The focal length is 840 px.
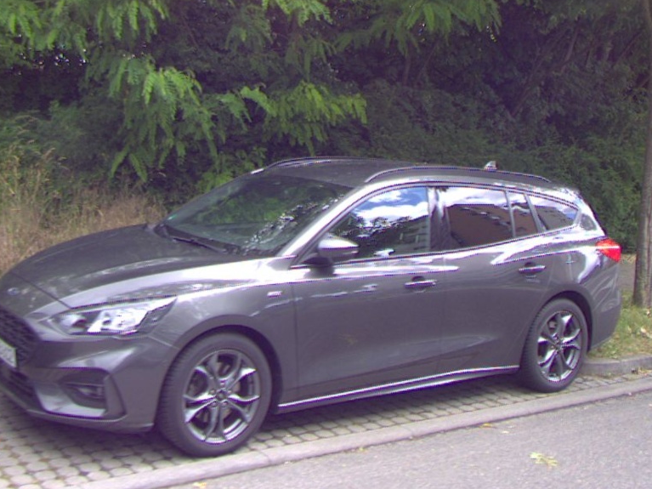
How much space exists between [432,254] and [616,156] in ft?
29.1

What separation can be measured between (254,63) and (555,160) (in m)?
5.55

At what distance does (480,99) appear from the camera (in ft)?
43.7

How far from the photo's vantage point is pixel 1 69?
9.91 meters

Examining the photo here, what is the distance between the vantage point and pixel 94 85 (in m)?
8.86

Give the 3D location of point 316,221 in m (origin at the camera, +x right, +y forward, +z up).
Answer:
(-0.06, 4.66, 0.12)

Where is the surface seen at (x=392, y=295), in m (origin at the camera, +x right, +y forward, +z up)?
(0.38, 5.13, -0.29)

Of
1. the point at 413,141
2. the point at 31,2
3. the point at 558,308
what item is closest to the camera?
the point at 558,308

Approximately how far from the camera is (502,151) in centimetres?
1205

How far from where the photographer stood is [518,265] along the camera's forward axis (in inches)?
224

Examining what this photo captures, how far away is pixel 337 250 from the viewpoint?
15.6 ft

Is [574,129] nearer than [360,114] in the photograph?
No

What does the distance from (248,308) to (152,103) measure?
15.4ft

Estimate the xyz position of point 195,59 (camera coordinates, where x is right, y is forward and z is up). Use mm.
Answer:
(-1380, 8676, 1884)

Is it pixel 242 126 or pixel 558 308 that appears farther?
pixel 242 126

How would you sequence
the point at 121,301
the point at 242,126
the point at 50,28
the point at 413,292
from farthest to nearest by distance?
the point at 242,126 → the point at 50,28 → the point at 413,292 → the point at 121,301

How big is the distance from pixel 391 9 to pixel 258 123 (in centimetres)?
201

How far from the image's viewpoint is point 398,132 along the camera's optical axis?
416 inches

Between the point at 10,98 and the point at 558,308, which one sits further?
the point at 10,98

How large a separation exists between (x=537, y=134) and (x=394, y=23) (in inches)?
182

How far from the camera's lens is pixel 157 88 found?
730 centimetres

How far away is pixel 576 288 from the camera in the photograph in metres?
6.31

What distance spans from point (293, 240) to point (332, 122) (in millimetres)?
5925
